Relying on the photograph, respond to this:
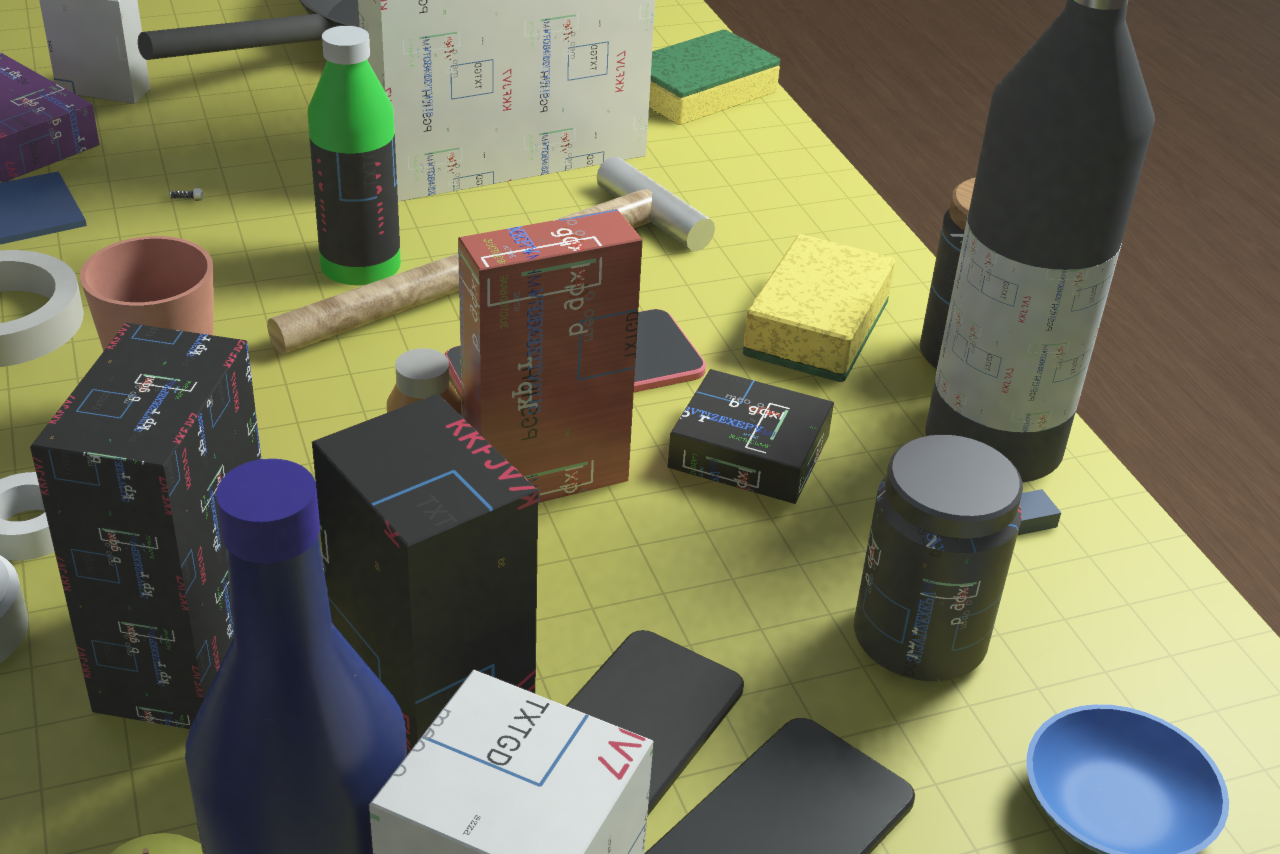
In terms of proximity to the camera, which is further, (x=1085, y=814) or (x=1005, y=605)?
(x=1005, y=605)

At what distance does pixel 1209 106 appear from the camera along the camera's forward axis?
289.1 cm

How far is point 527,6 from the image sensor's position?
3.847 feet

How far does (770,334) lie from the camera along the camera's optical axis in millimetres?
1067

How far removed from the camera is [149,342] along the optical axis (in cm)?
77.1

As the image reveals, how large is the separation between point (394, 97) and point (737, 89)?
0.327 m

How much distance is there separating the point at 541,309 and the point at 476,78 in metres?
0.378

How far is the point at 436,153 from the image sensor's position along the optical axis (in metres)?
1.211

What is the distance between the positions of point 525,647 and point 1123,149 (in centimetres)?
40.9

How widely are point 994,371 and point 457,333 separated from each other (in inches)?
14.23

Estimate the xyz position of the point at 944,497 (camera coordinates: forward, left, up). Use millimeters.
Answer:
(796, -150, -35)

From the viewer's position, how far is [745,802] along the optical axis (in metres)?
0.779

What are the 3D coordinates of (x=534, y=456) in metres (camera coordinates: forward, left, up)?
(0.932, 0.061, -0.017)

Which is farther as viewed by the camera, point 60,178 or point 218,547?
point 60,178

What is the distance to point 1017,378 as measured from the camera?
3.101 ft

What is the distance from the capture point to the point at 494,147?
4.037 feet

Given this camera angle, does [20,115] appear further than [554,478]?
Yes
